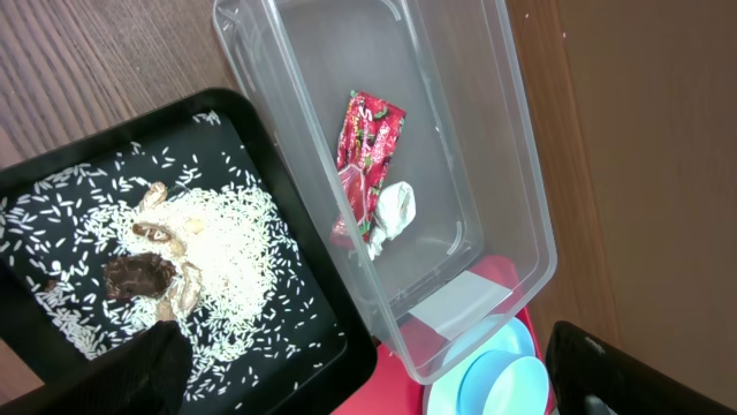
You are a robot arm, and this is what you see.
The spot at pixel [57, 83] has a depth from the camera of 23.5 cm.
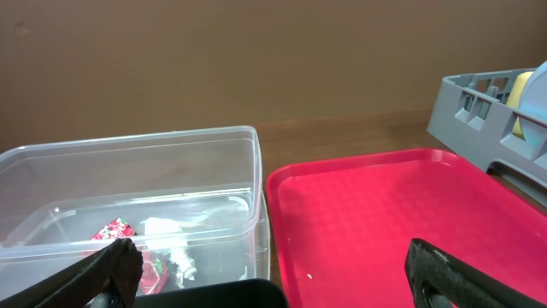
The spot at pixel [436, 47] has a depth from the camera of 58.8 cm.
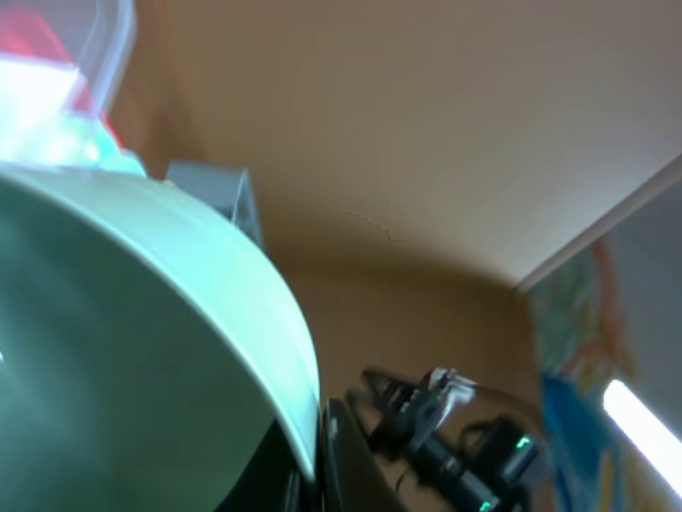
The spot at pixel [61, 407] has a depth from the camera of 13.4 cm.
